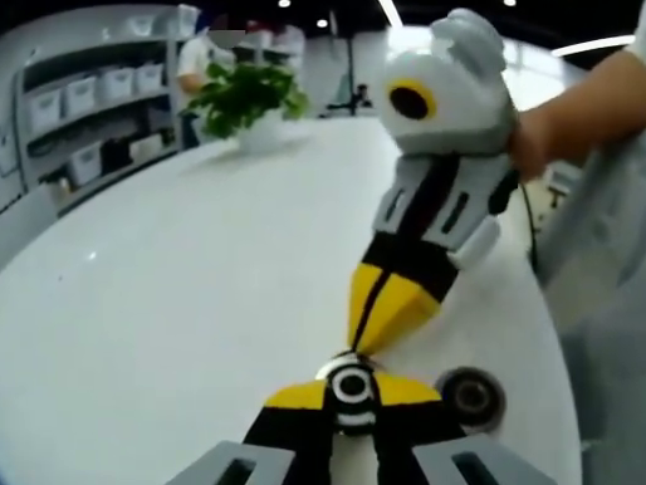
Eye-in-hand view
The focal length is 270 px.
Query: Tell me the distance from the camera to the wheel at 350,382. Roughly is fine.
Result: ~12cm
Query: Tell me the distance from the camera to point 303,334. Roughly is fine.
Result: ~17cm
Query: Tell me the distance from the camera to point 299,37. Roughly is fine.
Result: ~358cm
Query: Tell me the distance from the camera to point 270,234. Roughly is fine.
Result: ~30cm
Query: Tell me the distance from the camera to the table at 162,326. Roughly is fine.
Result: ~19cm
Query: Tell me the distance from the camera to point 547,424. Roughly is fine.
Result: ~8cm
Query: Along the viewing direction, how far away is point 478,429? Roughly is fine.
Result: ~9cm
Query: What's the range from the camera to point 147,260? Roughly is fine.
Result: ~28cm
